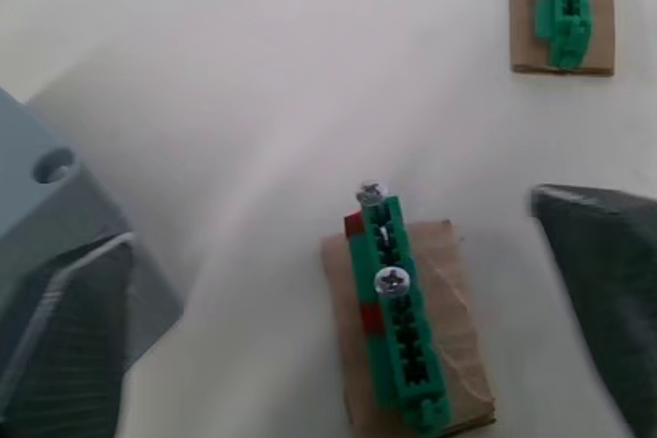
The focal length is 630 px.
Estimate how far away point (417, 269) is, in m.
0.136
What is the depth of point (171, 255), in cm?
15.3
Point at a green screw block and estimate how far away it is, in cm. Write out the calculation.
Pixel: (400, 335)
Endpoints: (365, 208), (421, 433)
Apparent size = √((421 - 365)² + (433 - 208)²) = 232 px
Real size ≈ 4.5 cm
Distance = focal length × real size / apparent size = 630 × 4.5 / 232 = 12.2 cm
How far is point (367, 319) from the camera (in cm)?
12.4
